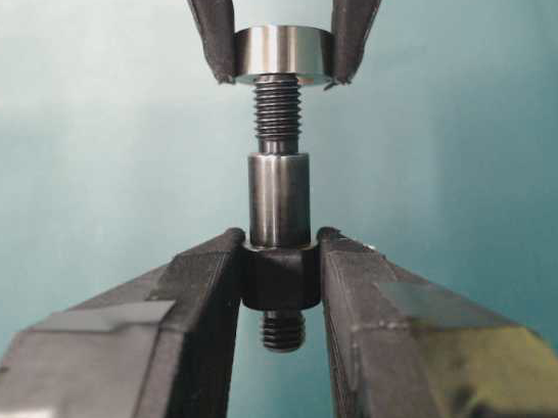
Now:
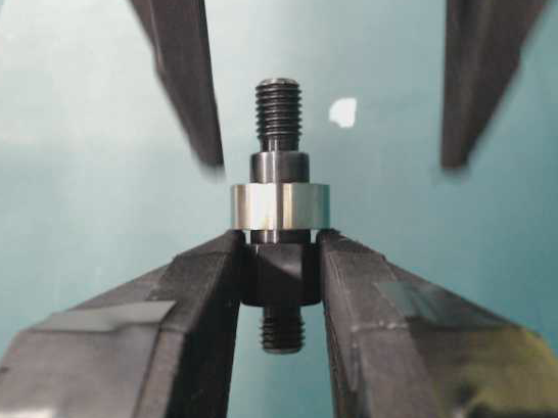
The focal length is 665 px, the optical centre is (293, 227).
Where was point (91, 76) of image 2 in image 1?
[89, 40]
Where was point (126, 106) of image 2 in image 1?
[124, 70]
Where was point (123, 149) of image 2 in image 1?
[122, 112]
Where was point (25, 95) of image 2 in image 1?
[23, 61]
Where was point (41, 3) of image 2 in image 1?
out of view
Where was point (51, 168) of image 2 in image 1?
[51, 131]
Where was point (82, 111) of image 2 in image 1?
[80, 76]
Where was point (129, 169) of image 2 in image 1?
[128, 131]
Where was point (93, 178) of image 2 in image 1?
[93, 140]
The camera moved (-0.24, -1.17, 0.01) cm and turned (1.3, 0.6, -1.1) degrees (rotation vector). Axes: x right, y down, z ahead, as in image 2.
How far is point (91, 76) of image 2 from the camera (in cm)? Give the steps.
In image 1: (89, 40)
Lens distortion: small
Corrected for the turn = (89, 40) rotated by (-1.3, -0.6, 1.1) degrees = (86, 52)
Shift in y = 52 - 76 = -24 px
Pixels from centre = 52 - 227 = -175 px
Depth = (focal length × move down - pixels from centre × move ahead) / shift = (665 × (-1.17) - (-175) × 0.01) / (-24) = (-778.05 - (-1.75)) / (-24) = -776.3 / (-24) = 32.3 cm
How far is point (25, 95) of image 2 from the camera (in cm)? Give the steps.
In image 1: (23, 61)
Lens distortion: small
Corrected for the turn = (23, 61) rotated by (-1.3, -0.6, 1.1) degrees = (19, 71)
Shift in y = 71 - 95 = -24 px
Pixels from centre = 71 - 227 = -156 px
Depth = (focal length × move down - pixels from centre × move ahead) / shift = (665 × (-1.17) - (-156) × 0.01) / (-24) = (-778.05 - (-1.56)) / (-24) = -776.49 / (-24) = 32.4 cm
